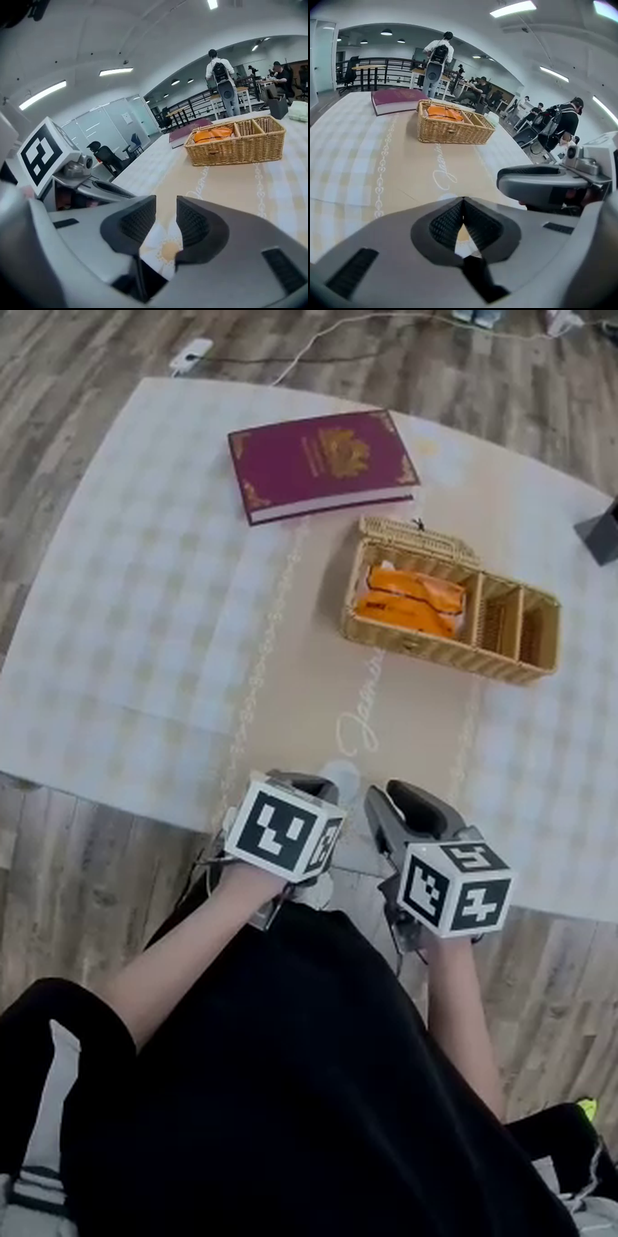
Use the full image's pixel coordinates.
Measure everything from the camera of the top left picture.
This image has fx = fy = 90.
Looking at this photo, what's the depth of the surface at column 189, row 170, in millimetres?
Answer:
Approx. 312 millimetres
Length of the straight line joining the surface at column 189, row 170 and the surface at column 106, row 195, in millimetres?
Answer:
Approx. 278 millimetres
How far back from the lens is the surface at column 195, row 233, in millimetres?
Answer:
Approx. 66 millimetres
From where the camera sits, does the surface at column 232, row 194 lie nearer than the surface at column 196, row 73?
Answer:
Yes
